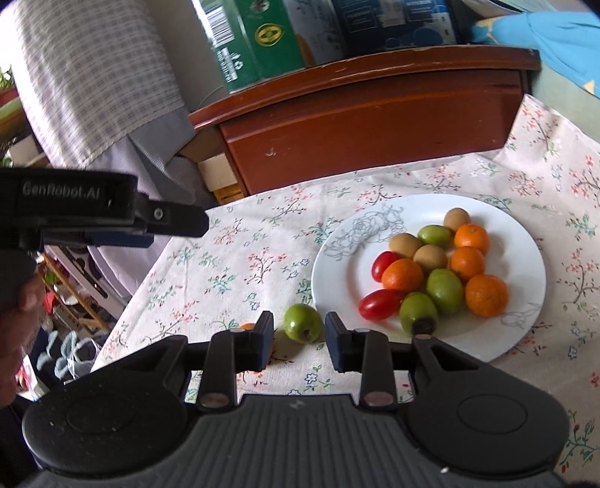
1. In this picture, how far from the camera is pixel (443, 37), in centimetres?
Around 34.3cm.
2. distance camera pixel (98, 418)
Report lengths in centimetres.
Estimated at 4.1cm.
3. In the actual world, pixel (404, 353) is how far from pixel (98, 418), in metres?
Somewhere around 0.091m.
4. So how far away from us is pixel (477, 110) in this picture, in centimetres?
The depth is 27.3cm.
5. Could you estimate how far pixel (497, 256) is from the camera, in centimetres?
The depth is 19.8cm.
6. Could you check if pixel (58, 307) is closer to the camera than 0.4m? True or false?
false
